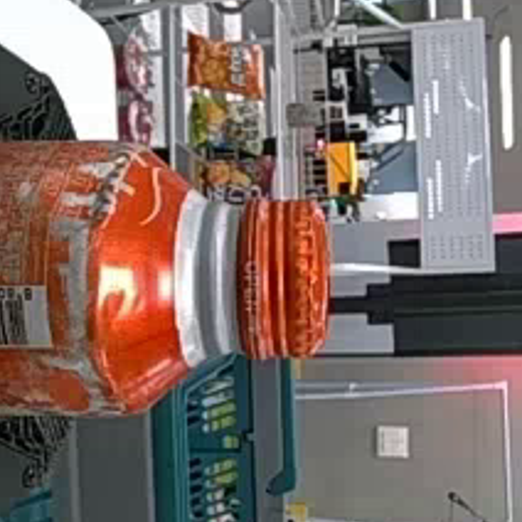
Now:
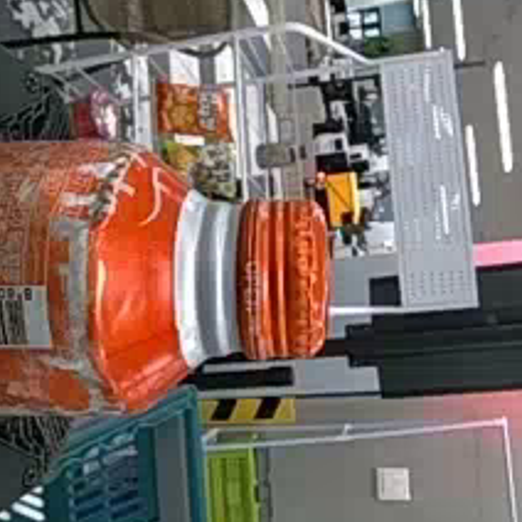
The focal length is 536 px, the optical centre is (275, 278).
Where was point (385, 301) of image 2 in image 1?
[404, 262]
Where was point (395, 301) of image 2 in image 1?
[414, 263]
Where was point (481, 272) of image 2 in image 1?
[499, 238]
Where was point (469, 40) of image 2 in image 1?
[477, 13]
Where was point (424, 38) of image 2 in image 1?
[429, 8]
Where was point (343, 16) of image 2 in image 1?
out of view
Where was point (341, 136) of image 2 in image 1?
[341, 105]
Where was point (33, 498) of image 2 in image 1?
hidden
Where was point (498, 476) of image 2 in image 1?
[494, 437]
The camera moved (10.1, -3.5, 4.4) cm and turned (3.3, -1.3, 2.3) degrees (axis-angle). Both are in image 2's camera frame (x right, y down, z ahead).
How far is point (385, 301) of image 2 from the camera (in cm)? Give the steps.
Match in image 1: (404, 262)
Lens distortion: small
With the camera's turn undone = (404, 262) rotated by (-3.3, 1.3, -2.3) degrees = (417, 287)
Disparity in x = 417 − 385 = 32 px
Pixels from centre = 417 − 275 = 142 px
Depth = (focal length × move right − pixels from centre × move ahead) ÷ disparity = (536 × 10.1 − 142 × 4.4) ÷ 32 = (5413.6 − 624.8) ÷ 32 = 4788.8 ÷ 32 = 149.7 cm
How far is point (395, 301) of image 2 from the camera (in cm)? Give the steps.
Match in image 1: (414, 263)
Lens distortion: small
With the camera's turn undone = (414, 263) rotated by (-3.3, 1.3, -2.3) degrees = (427, 288)
Disparity in x = 427 − 395 = 32 px
Pixels from centre = 427 − 275 = 152 px
Depth = (focal length × move right − pixels from centre × move ahead) ÷ disparity = (536 × 10.1 − 152 × 4.4) ÷ 32 = (5413.6 − 668.8) ÷ 32 = 4744.8 ÷ 32 = 148.3 cm
